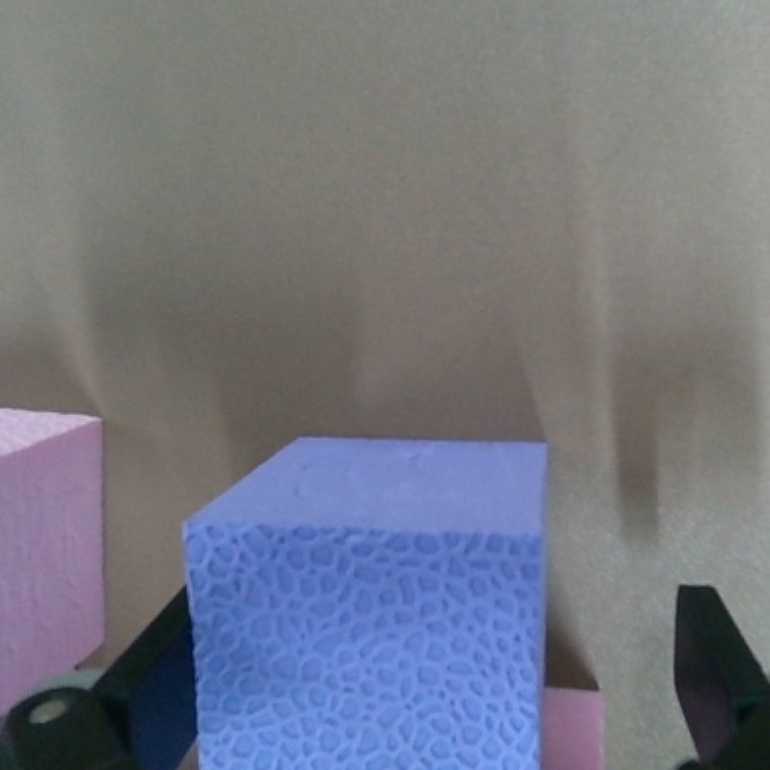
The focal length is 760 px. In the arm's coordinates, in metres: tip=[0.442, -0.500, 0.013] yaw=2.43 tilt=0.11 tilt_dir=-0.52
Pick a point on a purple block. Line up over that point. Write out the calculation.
Purple block: at (368, 572)
Spot straight below the gripper: (451, 628)
Error right in the picture ≈ -0.006 m
Error up in the picture ≈ 0.029 m
Picture right, in the arm's axes = (cos(yaw), sin(yaw)) = (cos(2.43), sin(2.43)) = (-0.757, 0.653)
Picture up, in the arm's axes = (-sin(yaw), cos(yaw)) = (-0.653, -0.757)
Move = error right · picture right + error up · picture up = -0.006 · (-0.757, 0.653) + 0.029 · (-0.653, -0.757) = (-0.014, -0.026) m
Goal = tip + move = (0.442, -0.500) + (-0.014, -0.026) = (0.428, -0.526) m
Length of the move = √((-0.014)² + (-0.026)²) = 0.030 m
Lined up already (within 0.02 m)? 0.030 ≥ 0.02, so no
